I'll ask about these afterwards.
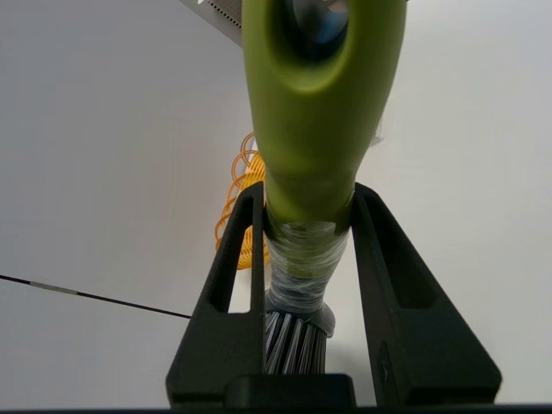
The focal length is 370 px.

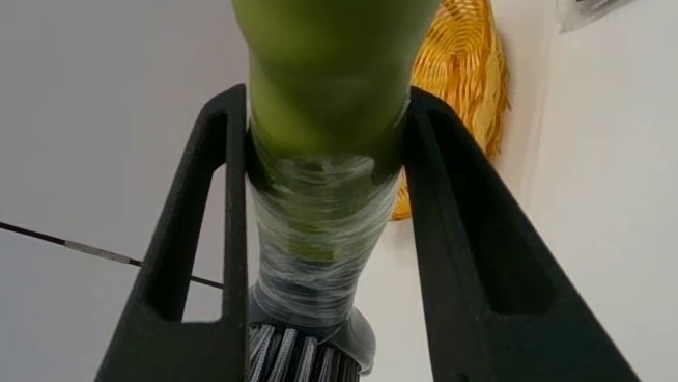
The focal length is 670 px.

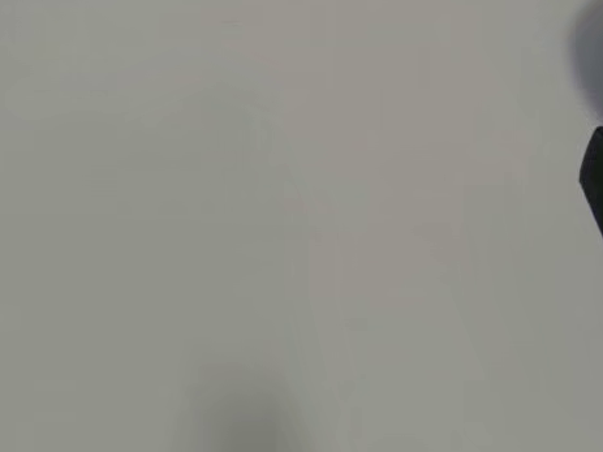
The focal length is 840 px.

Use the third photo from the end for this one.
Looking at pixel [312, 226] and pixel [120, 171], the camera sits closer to pixel [312, 226].
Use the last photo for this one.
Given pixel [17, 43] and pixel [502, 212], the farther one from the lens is pixel [17, 43].
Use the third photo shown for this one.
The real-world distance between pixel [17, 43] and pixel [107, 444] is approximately 17.8 cm.
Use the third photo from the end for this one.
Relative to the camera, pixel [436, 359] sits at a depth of 6.5 cm.
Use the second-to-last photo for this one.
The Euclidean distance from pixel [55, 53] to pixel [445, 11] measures 28.5 cm.
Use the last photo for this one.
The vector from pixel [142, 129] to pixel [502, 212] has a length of 11.8 cm.
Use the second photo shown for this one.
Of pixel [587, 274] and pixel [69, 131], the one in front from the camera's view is pixel [587, 274].
